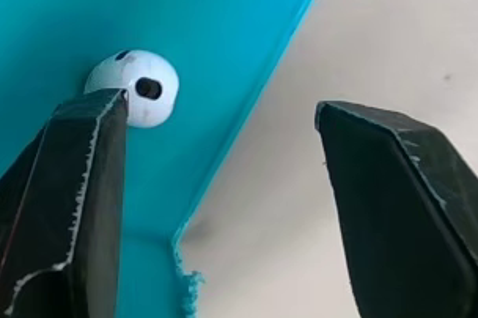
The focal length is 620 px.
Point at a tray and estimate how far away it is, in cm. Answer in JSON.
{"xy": [205, 16], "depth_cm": 13.2}
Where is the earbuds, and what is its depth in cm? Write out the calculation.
Location: (129, 84)
Endpoints: (104, 60), (172, 111)
Span in pixels = sqrt((172 - 104)^2 + (111 - 60)^2) = 85 px
True span: about 1.8 cm
Depth = focal length * true span / span in pixels = 620 * 1.8 / 85 = 13.1 cm
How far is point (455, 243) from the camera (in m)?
0.065
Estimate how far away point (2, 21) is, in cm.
12.1
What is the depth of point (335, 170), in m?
0.105
